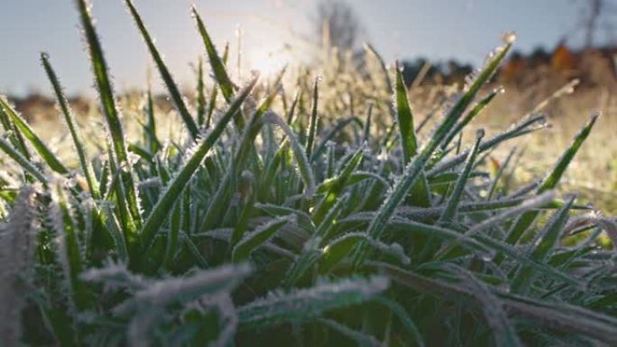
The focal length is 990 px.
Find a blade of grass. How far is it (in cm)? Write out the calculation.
Pixel: (189, 170)
Endpoints: (142, 244), (256, 77)
Size in the image = sqrt((256 - 142)^2 + (244 - 77)^2) = 202 px
True size ≈ 6.0 cm
Depth = focal length * true size / size in the image = 990 * 6.0 / 202 = 29.4 cm
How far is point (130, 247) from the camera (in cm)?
30.0
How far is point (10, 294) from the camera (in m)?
0.242
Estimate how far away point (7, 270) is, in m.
0.248
